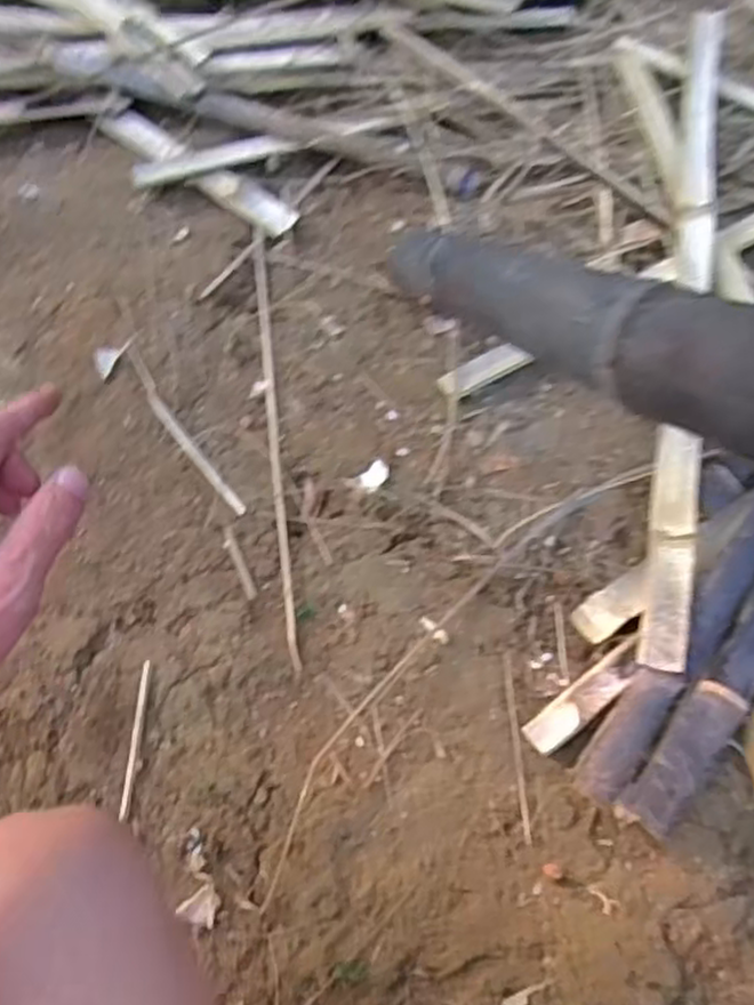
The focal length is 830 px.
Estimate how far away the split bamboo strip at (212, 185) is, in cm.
103.9
